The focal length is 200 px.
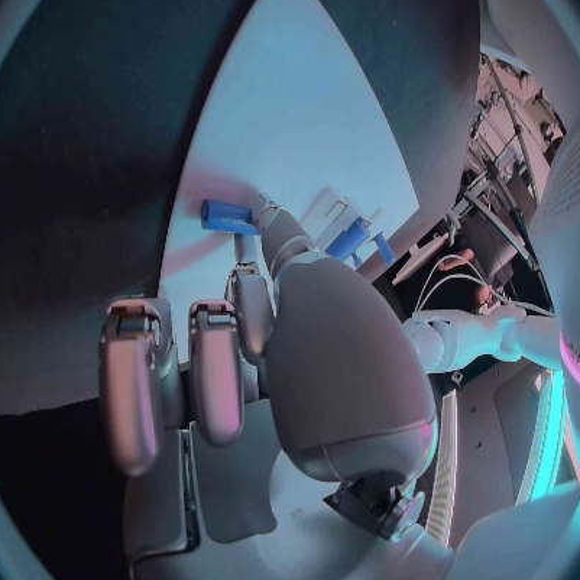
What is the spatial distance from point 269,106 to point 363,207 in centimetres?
16.2

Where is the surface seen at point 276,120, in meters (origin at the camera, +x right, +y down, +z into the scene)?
(-0.007, -0.072, 0.088)

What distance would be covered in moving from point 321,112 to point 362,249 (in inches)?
9.07

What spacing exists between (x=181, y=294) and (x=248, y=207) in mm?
92

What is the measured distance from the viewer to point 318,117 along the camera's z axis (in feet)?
0.320

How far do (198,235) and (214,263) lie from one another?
0.036 m

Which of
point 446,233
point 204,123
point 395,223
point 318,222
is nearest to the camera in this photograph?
point 204,123

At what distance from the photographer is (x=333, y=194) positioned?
161mm

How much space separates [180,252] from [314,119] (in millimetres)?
113

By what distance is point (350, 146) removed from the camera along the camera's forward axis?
0.418ft

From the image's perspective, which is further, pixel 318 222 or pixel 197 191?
pixel 318 222

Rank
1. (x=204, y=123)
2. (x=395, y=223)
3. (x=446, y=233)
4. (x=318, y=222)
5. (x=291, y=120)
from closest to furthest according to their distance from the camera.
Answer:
(x=204, y=123) < (x=291, y=120) < (x=318, y=222) < (x=395, y=223) < (x=446, y=233)

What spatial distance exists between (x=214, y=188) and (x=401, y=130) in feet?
0.541

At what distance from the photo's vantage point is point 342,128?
0.110 m

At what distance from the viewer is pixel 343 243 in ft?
0.638

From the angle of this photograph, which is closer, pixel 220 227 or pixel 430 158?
pixel 220 227

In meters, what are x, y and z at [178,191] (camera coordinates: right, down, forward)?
(-0.060, -0.042, 0.090)

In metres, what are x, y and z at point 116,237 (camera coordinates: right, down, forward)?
(-0.102, -0.024, 0.085)

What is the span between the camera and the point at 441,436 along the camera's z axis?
195.0 centimetres

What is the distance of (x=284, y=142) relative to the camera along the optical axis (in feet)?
0.331

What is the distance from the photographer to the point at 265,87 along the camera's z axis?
0.233ft

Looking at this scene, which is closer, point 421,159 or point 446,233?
point 421,159

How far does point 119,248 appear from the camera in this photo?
0.091 metres
